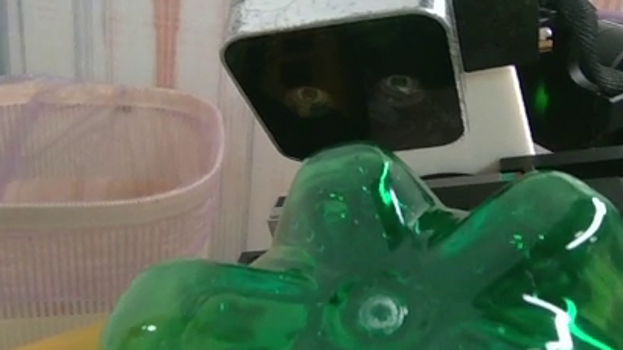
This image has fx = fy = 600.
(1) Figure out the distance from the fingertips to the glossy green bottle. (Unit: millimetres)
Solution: Close to 36 millimeters.
